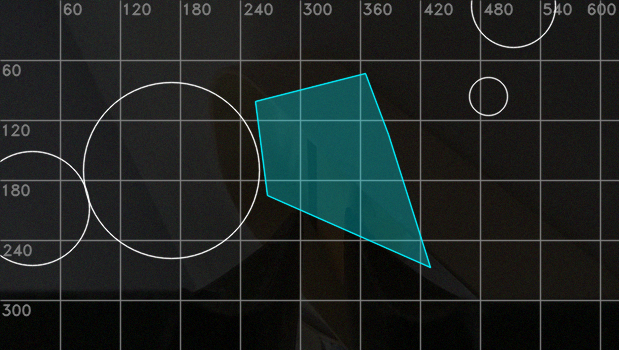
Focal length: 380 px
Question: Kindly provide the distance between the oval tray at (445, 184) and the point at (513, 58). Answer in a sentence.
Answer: distance from the oval tray at (445, 184) to the point at (513, 58) is roughly 4.0 cm

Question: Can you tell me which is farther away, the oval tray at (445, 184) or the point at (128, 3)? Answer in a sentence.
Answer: In this photo, of the oval tray at (445, 184) and the point at (128, 3), the more distant one is the point at (128, 3).

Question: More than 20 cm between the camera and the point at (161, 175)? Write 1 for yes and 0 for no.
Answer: 1

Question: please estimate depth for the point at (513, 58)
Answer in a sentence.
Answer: The point at (513, 58) sits 10.2 cm from the camera.

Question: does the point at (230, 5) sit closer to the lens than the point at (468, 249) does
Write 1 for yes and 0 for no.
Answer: 0

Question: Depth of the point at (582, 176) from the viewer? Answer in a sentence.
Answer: From the viewpoint of this photo, the point at (582, 176) is 10.0 cm away.

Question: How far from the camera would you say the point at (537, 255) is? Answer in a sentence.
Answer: Along the camera's viewing axis, the point at (537, 255) is 10.1 cm out.

